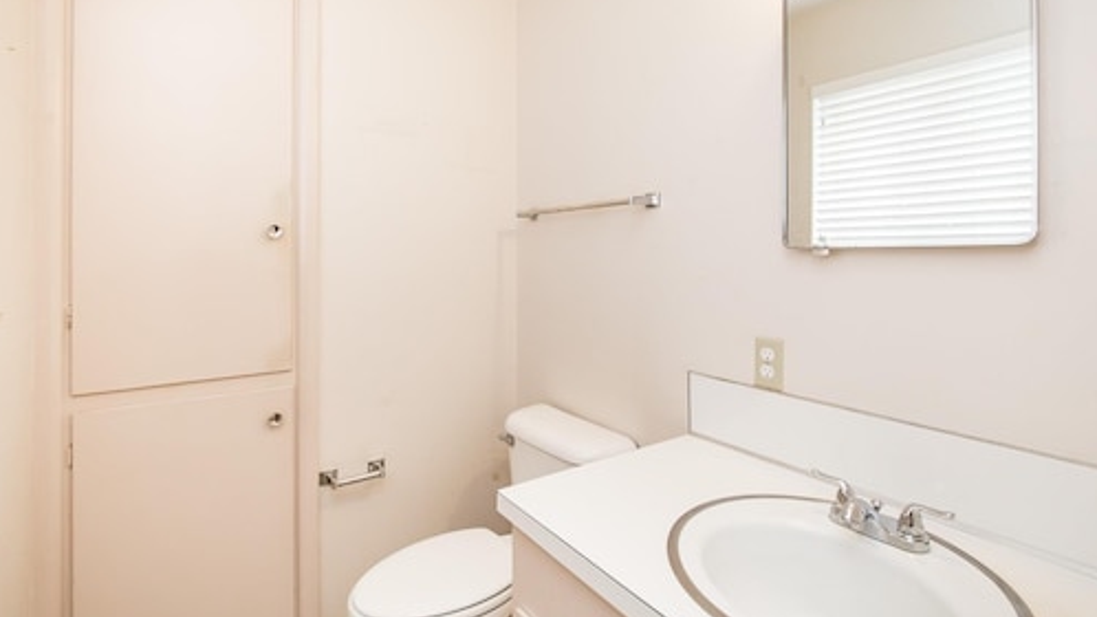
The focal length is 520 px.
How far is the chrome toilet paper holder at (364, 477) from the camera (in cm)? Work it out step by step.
Opposite edges: (318, 482), (386, 467)
Actual span ≈ 22.3 cm
Span in pixels = sqrt((386 - 318)^2 + (482 - 467)^2) = 70 px
Depth = focal length * actual span / span in pixels = 520 * 22.3 / 70 = 165.7 cm
